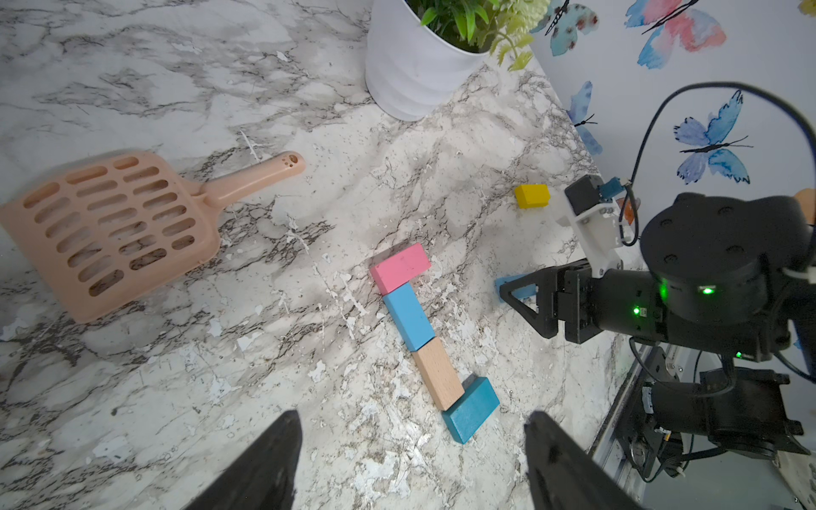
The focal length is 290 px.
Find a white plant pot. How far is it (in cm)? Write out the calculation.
Position in the image: (417, 68)
Edge pixels: (367, 38), (453, 92)
Size in the image = √((453 - 367)² + (92 - 38)²) = 102 px
Real size ≈ 10.7 cm
Depth = focal length × real size / size in the image = 290 × 10.7 / 102 = 30.4 cm
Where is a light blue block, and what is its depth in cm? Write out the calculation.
Position in the image: (415, 328)
Edge pixels: (395, 289), (423, 345)
Size in the image = √((423 - 395)² + (345 - 289)²) = 63 px
Real size ≈ 5.8 cm
Depth = focal length × real size / size in the image = 290 × 5.8 / 63 = 26.7 cm
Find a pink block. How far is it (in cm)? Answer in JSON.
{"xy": [392, 273], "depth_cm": 28.5}
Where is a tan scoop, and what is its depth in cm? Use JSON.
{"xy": [117, 225], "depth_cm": 19.1}
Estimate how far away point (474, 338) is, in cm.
32.8
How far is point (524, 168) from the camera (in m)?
0.46
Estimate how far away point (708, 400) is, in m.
0.35
